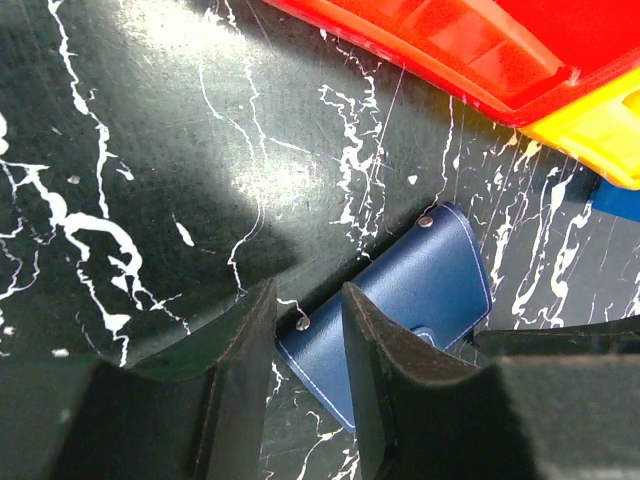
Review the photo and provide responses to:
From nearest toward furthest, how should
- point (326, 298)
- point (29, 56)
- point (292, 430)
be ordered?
point (29, 56)
point (326, 298)
point (292, 430)

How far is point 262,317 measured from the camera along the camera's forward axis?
0.109 m

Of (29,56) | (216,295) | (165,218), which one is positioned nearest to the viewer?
(29,56)

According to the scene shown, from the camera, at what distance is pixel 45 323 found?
0.127m

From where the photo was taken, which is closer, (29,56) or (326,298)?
(29,56)

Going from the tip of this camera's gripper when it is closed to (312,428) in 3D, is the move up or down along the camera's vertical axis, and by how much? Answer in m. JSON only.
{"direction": "down", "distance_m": 0.083}

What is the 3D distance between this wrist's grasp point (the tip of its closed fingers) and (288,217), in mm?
30

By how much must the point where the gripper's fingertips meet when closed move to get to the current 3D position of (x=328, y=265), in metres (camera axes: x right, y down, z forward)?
(0.009, -0.008, 0.025)

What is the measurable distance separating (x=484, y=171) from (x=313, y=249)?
101 mm

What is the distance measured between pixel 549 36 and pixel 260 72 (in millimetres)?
96

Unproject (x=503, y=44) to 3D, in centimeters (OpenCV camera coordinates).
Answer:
(5.7, -5.9, 11.6)

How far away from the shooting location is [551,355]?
0.743 feet

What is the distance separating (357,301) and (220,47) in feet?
0.291

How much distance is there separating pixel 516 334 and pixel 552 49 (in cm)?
16.7

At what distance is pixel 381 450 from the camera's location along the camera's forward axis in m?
0.068

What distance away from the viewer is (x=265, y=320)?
11.7 cm

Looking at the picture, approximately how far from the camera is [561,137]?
15.8 centimetres

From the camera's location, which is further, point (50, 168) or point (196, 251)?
point (196, 251)

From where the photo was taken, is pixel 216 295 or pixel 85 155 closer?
pixel 85 155

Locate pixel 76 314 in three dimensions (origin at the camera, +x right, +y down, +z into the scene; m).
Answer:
(-0.079, 0.024, 0.130)

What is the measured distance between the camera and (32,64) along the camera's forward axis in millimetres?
101

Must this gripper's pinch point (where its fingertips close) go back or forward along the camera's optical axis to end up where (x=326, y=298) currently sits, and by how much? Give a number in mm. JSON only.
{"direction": "forward", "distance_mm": 32}

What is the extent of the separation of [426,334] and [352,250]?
0.188ft

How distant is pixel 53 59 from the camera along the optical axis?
0.337ft

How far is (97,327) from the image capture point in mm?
135

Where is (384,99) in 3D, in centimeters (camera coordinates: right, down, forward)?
(2.9, -5.7, 15.5)

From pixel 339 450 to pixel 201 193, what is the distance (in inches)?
7.10
